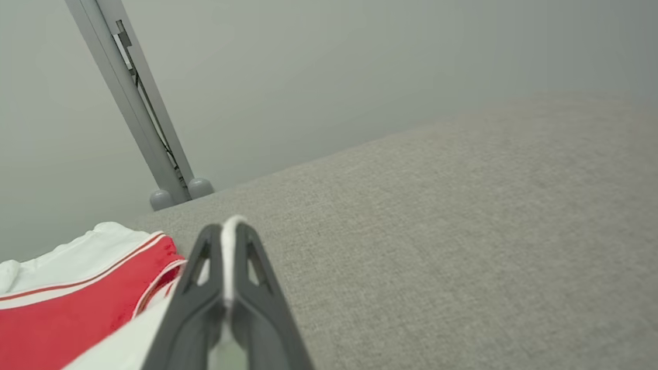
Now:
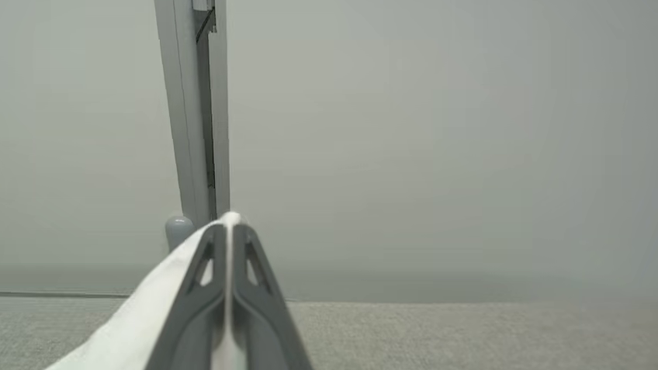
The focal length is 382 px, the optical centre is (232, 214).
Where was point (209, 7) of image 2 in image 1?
[121, 30]
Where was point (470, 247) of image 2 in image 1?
[384, 139]
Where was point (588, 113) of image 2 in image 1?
[416, 4]
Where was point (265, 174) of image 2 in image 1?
[206, 135]
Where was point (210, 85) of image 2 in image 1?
[142, 82]
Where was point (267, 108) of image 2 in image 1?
[187, 85]
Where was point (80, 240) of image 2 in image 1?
[91, 235]
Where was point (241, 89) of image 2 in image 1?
[164, 77]
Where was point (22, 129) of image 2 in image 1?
[23, 160]
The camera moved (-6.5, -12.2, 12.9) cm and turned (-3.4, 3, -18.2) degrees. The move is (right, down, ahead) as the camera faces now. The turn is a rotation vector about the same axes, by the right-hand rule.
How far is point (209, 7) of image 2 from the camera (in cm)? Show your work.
In image 1: (121, 30)
Lens distortion: small
Without the rotation = (121, 30) rotated by (3.4, -3, 18.2) degrees = (165, -31)
Parallax in x = 165 - 209 = -44 px
Pixels from centre = 165 - 232 = -67 px
Depth = (focal length × move right - pixels from centre × move ahead) / parallax = (382 × (-6.5) - (-67) × 12.9) / (-44) = (-2483 - (-864.3)) / (-44) = -1618.7 / (-44) = 36.8 cm
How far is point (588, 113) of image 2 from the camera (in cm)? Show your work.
In image 1: (416, 4)
Lens distortion: too large to triangulate
Depth ≈ 38.3 cm
